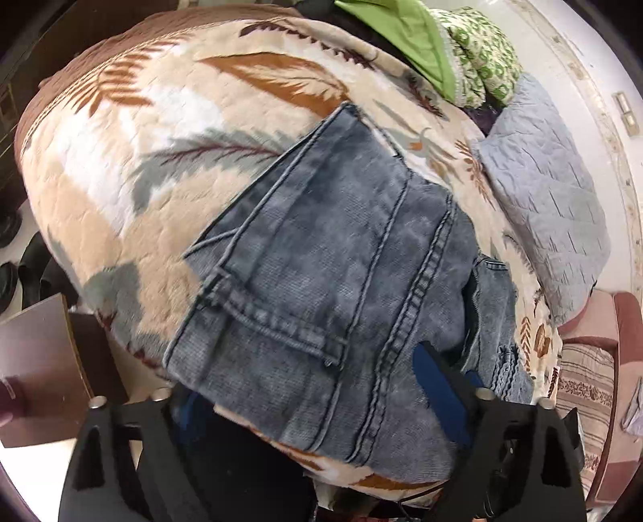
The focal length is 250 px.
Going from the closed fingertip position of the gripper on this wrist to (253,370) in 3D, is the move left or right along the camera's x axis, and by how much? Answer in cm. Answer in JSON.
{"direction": "left", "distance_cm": 2.5}

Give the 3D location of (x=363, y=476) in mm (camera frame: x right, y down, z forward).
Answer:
(36, 165, 151)

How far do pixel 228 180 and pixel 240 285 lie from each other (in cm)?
7.6

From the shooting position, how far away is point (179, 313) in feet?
0.365

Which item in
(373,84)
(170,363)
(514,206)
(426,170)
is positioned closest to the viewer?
(170,363)

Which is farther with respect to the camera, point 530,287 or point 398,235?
point 530,287

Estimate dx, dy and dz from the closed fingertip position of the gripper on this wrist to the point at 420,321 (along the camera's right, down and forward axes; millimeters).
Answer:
(57, -9, 1)

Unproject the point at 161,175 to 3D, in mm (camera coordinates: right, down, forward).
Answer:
(-93, -59, 113)

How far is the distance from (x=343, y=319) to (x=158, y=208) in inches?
4.55

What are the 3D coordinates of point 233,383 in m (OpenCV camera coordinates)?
(-0.031, 0.039, 0.079)

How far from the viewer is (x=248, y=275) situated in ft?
0.314

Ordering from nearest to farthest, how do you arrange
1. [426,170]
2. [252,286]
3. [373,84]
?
[252,286] → [426,170] → [373,84]

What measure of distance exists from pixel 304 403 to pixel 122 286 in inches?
4.26

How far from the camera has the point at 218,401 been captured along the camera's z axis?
2.94 inches

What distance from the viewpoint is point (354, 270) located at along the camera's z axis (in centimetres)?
12.4

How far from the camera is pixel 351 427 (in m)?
0.096

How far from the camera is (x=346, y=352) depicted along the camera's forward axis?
0.354ft

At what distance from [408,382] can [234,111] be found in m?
0.209

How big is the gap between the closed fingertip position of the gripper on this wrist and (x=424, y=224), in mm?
100

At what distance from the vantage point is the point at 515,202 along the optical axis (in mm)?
389

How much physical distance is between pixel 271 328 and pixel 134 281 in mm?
81

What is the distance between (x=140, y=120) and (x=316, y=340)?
178mm

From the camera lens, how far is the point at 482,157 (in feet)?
1.279

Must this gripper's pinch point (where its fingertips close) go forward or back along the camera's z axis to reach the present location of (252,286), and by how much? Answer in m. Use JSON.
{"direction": "back", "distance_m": 0.035}

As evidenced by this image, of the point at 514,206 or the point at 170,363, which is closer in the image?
the point at 170,363

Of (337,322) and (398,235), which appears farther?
(398,235)

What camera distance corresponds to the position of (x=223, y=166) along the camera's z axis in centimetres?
13.1
